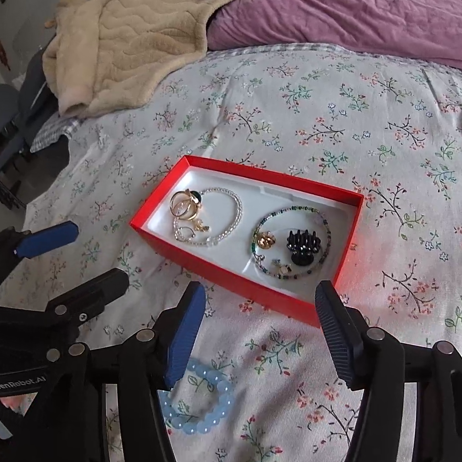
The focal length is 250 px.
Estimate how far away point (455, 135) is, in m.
0.235
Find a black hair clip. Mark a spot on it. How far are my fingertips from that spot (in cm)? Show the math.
Where the fingertips would meet: at (264, 292), depth ≈ 12.9 cm
Black hair clip: at (304, 245), depth ≈ 17.3 cm
Ahead = object depth - fingertip depth = 17.3 - 12.9 = 4.4 cm
Right of the fingertips ≈ 2.8 cm
Down from the fingertips ≈ -2.2 cm
Straight-line distance = √(ahead² + right² + down²) = √(4.4² + 2.8² + (-2.2)²) = 5.7 cm
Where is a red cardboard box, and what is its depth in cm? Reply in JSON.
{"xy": [154, 219], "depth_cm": 22.2}
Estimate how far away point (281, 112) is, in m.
0.319
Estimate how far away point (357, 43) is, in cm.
40.4
